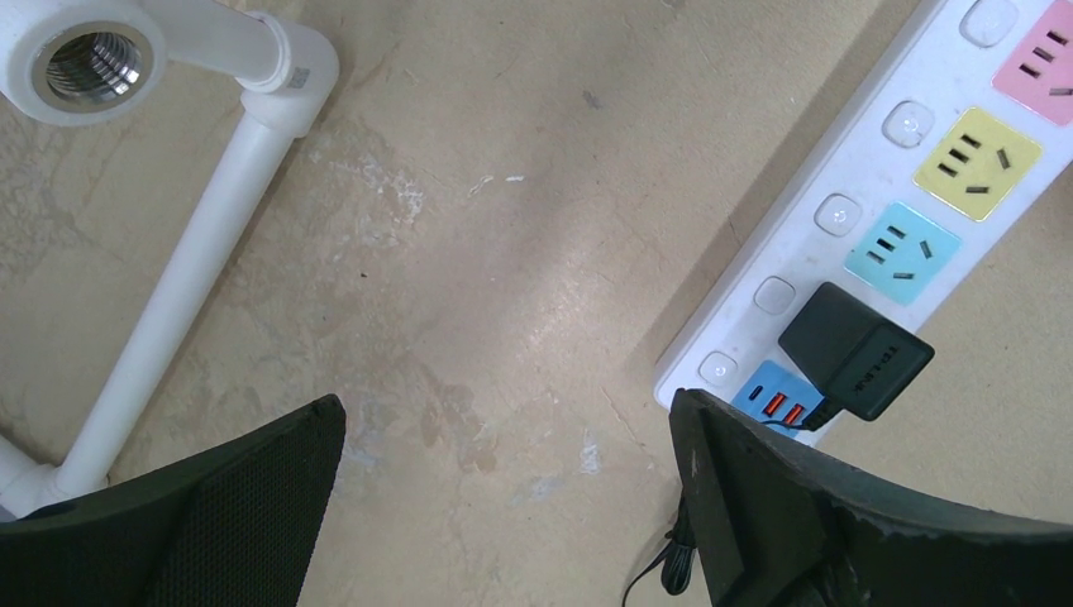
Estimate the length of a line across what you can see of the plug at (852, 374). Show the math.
Real size ≈ 5.0 cm
Edges: (789, 325), (889, 404)
Size in pixels = √((889 - 789)² + (404 - 325)²) = 127 px
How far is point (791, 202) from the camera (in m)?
0.229
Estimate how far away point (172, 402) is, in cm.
35.8
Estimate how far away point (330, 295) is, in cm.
31.5
